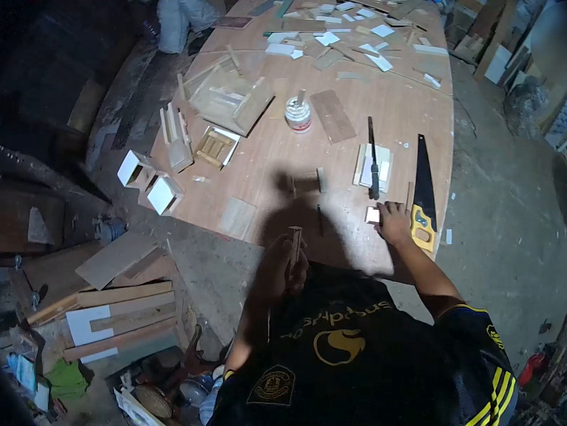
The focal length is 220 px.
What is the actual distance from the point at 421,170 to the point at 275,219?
543mm

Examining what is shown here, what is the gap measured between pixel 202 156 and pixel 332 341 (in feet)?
2.28

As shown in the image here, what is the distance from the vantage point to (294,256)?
0.35 metres

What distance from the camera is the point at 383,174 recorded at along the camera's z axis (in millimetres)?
618

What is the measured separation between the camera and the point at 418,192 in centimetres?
63.8

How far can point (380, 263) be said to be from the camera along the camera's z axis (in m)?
0.65

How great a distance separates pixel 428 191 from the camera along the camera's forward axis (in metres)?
0.63

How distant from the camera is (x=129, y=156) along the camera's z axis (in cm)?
63.3

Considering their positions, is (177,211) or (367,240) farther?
(177,211)

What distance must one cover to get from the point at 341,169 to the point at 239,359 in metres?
0.61

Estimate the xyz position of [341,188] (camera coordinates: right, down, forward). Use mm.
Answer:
(186, -81, 684)

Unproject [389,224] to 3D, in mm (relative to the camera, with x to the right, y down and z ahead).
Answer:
(297, 31, 564)

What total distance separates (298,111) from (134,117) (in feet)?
7.69

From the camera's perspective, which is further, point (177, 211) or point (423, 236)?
point (177, 211)

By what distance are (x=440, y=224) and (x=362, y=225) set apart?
303mm

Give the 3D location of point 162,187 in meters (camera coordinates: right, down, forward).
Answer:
(-0.446, -0.097, 0.712)

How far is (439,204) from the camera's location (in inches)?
24.44

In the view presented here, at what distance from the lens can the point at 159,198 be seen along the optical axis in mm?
710

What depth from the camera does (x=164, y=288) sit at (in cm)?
150.1

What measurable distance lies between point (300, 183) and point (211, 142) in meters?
0.35
